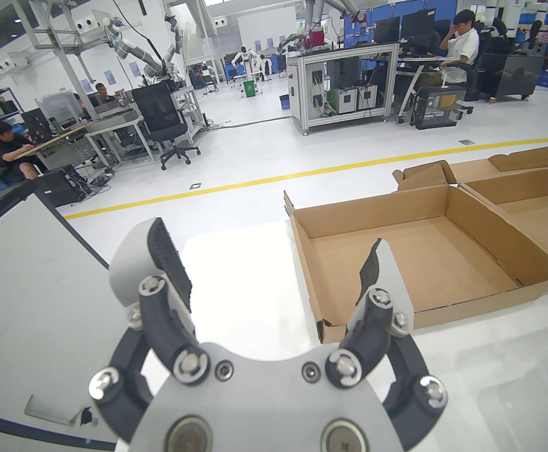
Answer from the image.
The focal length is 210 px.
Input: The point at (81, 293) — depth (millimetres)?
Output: 442
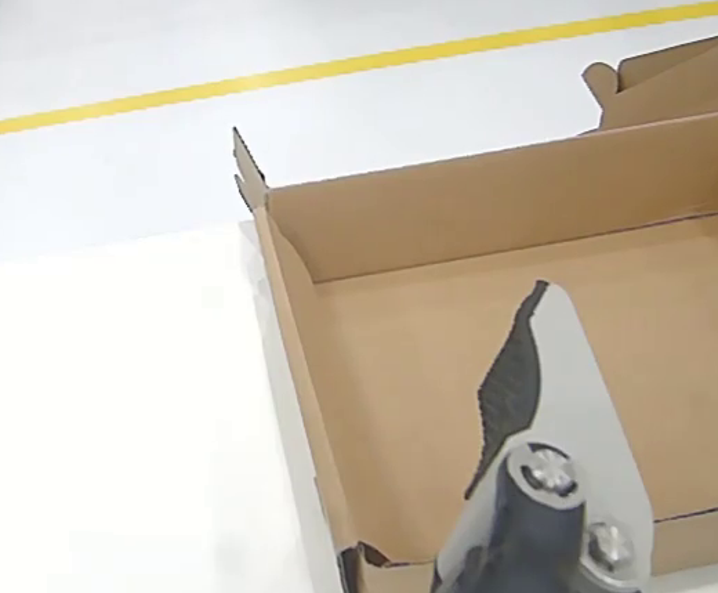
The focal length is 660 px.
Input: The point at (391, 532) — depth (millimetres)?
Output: 314
